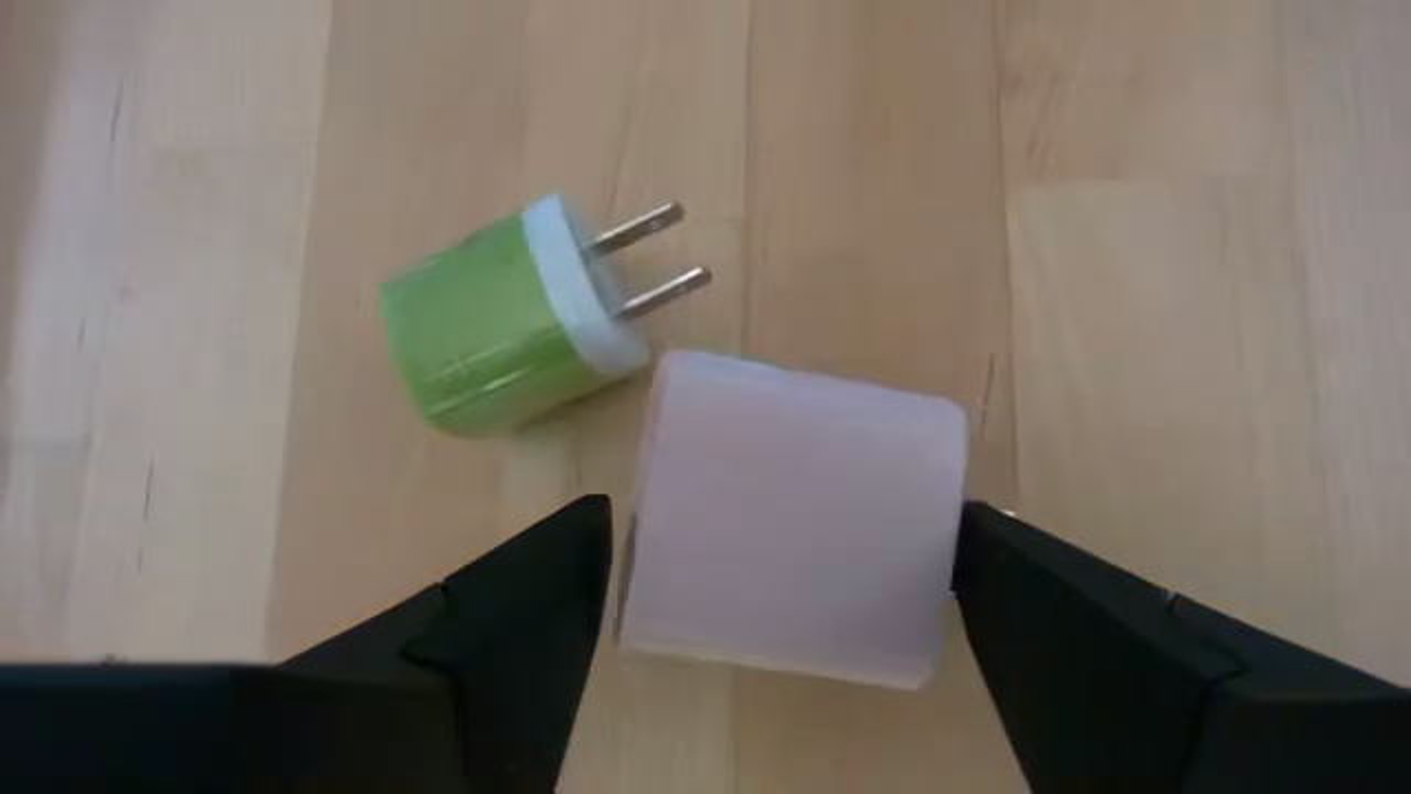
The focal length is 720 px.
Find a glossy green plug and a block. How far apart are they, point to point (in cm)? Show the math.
Glossy green plug: pixel (497, 329), depth ≈ 11.0 cm
Block: pixel (794, 512), depth ≈ 9.7 cm
Difference across the image ≈ 5.1 cm
Depth difference = 11.0 − 9.7 = 1.3 cm
Total distance = √(difference across the image² + depth difference²) = √(5.1² + 1.3²) = 5.3 cm
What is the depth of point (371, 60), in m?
0.154
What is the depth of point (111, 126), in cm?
16.2
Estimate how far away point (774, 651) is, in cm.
9.7
